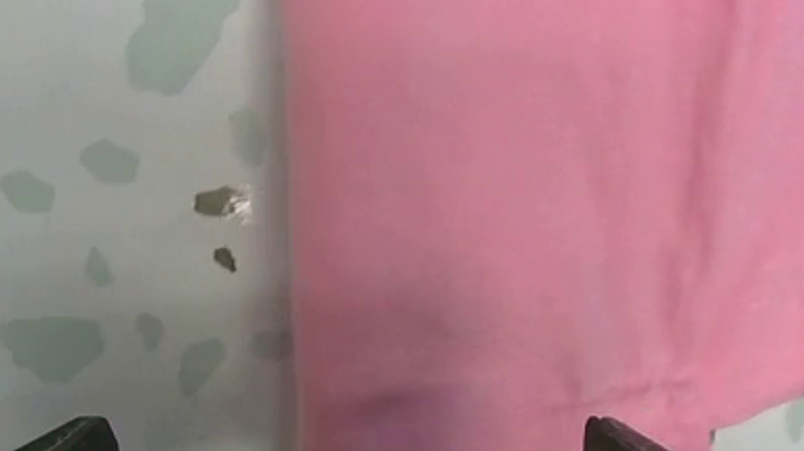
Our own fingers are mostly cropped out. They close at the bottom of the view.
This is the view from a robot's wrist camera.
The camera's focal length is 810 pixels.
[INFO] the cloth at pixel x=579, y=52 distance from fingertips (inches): 4.0
